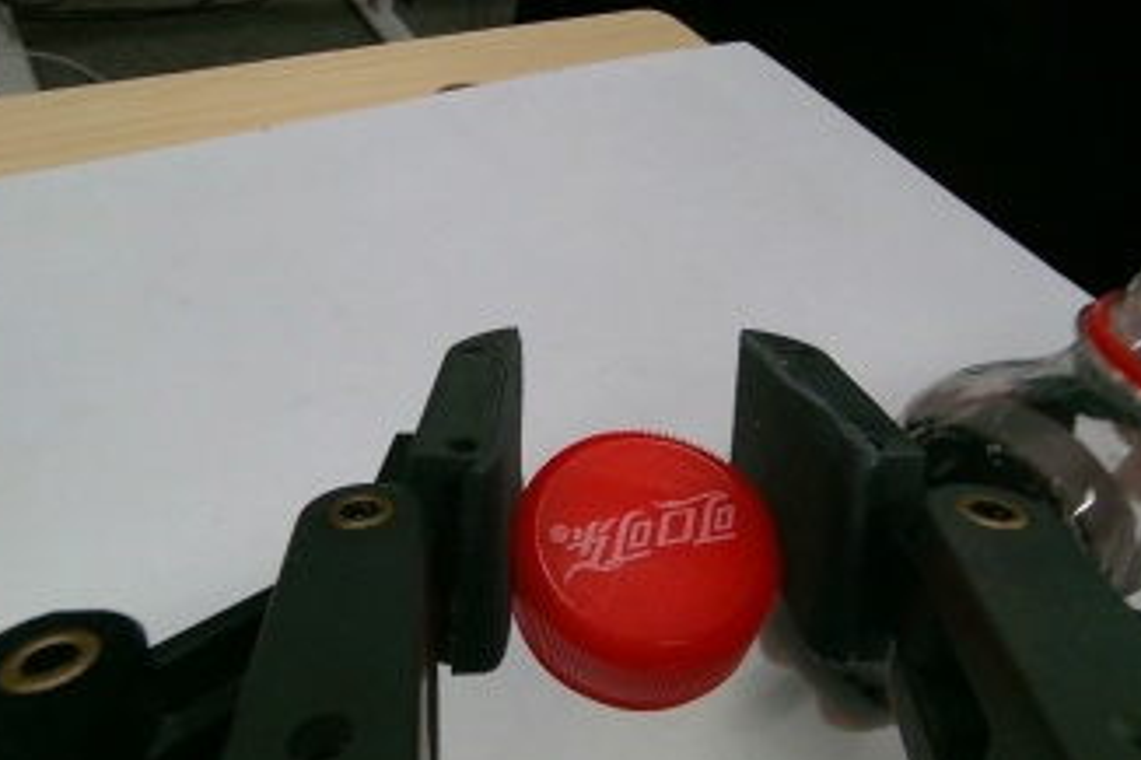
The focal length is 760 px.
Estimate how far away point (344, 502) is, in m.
0.074
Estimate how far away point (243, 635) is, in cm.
7.1
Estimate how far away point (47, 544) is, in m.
0.246
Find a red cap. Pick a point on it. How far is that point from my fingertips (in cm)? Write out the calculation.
Where the fingertips would meet: at (646, 432), depth ≈ 11.2 cm
Red cap: at (642, 565), depth ≈ 8.6 cm
Forward = object depth - fingertip depth = 8.6 - 11.2 = -2.6 cm
Right of the fingertips ≈ -0.3 cm
Down from the fingertips ≈ 1.4 cm
Total distance = √(forward² + right² + down²) = √((-2.6)² + (-0.3)² + 1.4²) = 3.0 cm
